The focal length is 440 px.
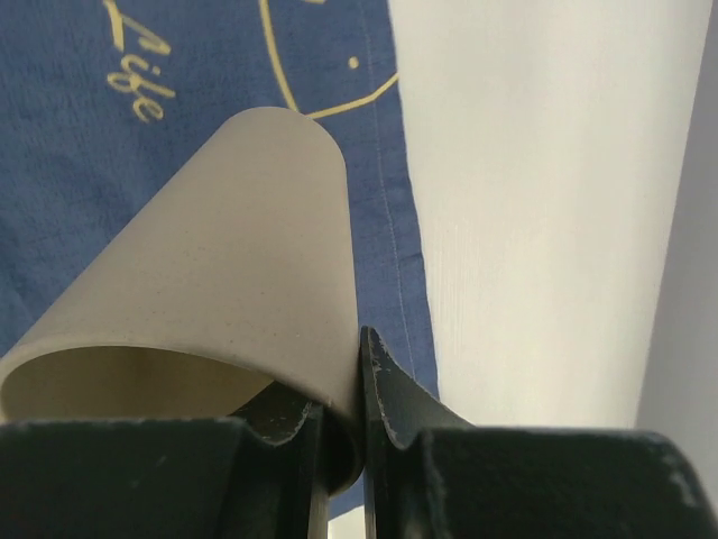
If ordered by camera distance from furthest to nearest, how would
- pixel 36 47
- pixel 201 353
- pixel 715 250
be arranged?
1. pixel 715 250
2. pixel 36 47
3. pixel 201 353

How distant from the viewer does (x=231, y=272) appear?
99 mm

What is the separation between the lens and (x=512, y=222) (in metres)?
0.352

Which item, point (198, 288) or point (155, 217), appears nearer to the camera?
point (198, 288)

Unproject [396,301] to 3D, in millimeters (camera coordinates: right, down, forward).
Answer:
(28, 21, 329)

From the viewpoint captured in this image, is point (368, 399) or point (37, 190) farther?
point (37, 190)

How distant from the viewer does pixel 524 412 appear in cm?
41.4

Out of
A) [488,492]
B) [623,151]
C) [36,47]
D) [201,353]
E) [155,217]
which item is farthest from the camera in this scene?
[623,151]

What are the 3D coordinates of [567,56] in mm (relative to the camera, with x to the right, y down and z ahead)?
(160, -166, 335)

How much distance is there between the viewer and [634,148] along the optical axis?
38.5 cm

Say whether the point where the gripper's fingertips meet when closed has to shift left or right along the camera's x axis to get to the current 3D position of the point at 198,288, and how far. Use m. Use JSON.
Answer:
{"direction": "left", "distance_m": 0.030}

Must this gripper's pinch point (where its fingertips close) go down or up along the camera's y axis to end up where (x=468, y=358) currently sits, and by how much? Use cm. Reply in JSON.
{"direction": "down", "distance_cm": 5.2}

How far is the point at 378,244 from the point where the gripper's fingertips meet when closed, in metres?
0.168

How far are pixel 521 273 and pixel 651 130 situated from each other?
17.9 cm

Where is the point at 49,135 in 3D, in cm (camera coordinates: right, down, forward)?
(-16.1, -7.2, 22.6)

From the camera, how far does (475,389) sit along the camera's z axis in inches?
15.01

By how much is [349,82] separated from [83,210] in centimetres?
17.3

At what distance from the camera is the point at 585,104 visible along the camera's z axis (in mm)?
352

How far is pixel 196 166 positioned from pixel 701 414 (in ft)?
1.821

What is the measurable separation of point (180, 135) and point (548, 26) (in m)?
0.273

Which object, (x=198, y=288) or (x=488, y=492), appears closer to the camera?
(x=488, y=492)

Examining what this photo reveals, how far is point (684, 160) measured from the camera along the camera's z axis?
0.413 m

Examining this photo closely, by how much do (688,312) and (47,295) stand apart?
0.561 m

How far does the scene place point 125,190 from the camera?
0.245m

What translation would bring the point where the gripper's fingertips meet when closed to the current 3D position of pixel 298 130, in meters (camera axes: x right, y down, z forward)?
(-0.021, -0.078, 0.031)

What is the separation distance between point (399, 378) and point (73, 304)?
0.071 meters

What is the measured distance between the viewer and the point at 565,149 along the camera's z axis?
1.165ft
